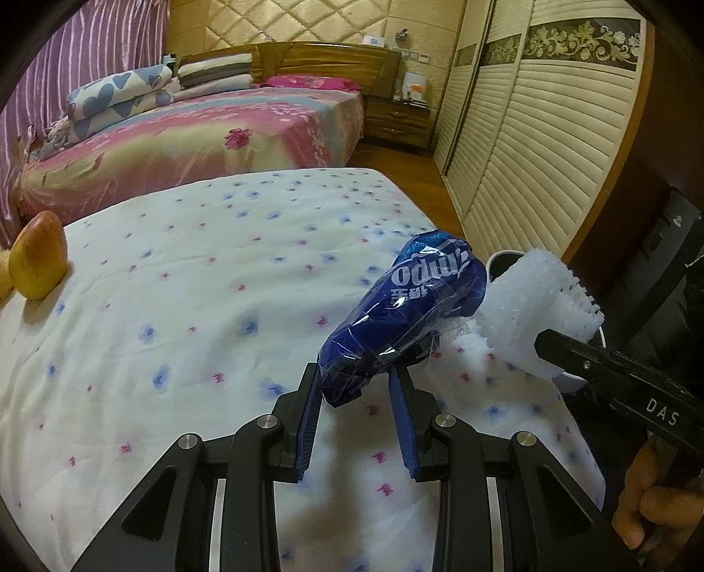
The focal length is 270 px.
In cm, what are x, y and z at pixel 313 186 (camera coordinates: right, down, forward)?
(-5.2, -14.3, 31.1)

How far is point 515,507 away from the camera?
1.79 inches

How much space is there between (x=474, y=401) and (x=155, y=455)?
19.6cm

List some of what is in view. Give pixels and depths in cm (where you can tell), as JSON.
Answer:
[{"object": "wooden bedside cabinet", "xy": [396, 123], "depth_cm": 185.9}, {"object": "wooden headboard", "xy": [307, 55]}, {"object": "louvred wardrobe", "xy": [541, 145], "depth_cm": 62.0}]

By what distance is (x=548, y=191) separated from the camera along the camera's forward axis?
60.6 cm

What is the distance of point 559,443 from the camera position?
13.4 centimetres

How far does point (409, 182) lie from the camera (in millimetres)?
1582

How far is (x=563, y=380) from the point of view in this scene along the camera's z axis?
0.196 m

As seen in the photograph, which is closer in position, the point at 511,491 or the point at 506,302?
the point at 511,491

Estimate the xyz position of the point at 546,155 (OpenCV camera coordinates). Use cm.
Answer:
(59.3, -45.6, 59.9)

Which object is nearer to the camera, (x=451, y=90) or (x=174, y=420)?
(x=174, y=420)

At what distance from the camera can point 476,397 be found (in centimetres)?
15.6

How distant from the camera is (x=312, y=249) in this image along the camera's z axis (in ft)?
0.751

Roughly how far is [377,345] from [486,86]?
1.708m

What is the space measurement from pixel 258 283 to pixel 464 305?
14.6 centimetres

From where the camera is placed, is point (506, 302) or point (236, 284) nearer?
point (506, 302)

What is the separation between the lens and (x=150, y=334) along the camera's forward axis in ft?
0.491

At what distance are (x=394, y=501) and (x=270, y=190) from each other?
32.1 cm
